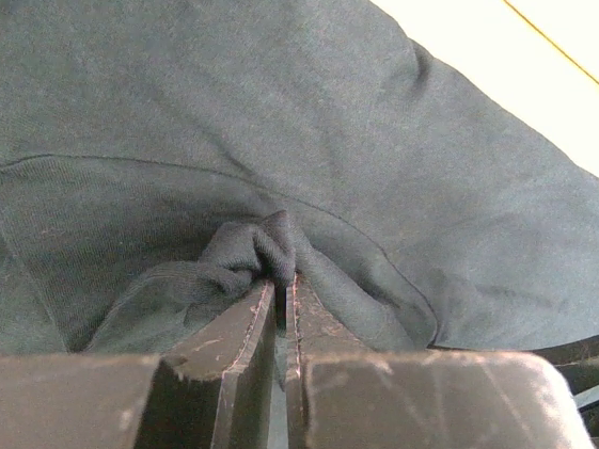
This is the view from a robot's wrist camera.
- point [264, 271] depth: 13.8 cm
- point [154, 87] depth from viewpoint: 12.8 cm
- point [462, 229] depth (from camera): 22.4 cm
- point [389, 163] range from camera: 18.0 cm
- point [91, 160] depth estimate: 12.8 cm
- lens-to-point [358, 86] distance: 16.0 cm
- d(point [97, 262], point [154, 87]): 6.2 cm
